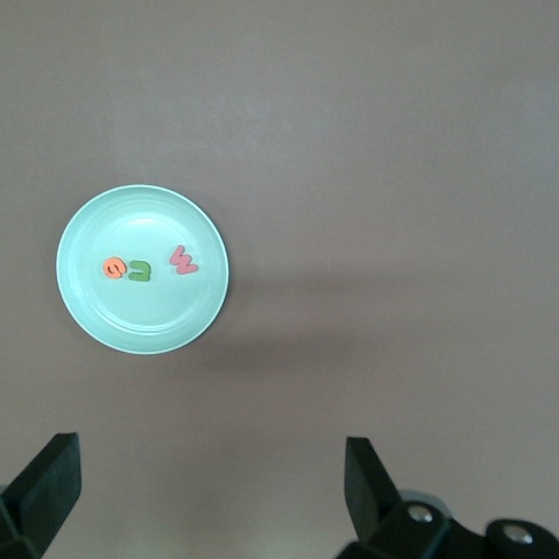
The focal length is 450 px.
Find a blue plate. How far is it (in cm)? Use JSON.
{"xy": [141, 255], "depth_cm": 53.4}
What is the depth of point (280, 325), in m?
0.553
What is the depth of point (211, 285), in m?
0.530
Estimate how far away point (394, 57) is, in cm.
49.7
